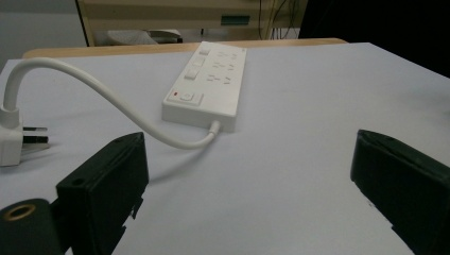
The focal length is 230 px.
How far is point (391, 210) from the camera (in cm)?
7.3
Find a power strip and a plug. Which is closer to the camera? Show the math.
Power strip: pixel (209, 86), depth ~ 29.8 cm
Plug: pixel (14, 134), depth ~ 18.9 cm
Comparison: 18.9 < 29.8
Answer: plug
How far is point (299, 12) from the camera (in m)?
1.712
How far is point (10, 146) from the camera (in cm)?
19.1
